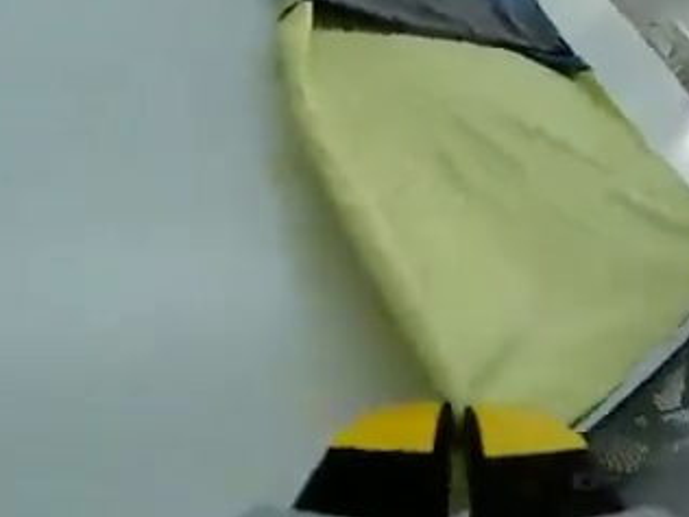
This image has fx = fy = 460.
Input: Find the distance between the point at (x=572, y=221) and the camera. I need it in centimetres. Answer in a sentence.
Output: The camera is 24 cm from the point at (x=572, y=221).
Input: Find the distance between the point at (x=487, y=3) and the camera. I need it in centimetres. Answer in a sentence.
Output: Its depth is about 37 cm.
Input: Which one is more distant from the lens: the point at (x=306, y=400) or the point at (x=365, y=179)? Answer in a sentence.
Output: The point at (x=365, y=179) is the more distant one.
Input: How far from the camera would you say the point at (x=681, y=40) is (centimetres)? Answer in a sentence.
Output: I'd estimate 174 cm.
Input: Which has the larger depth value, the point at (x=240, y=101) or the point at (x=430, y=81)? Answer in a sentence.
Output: It would be the point at (x=430, y=81).
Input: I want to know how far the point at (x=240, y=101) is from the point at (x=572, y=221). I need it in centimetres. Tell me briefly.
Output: Somewhere around 19 cm.
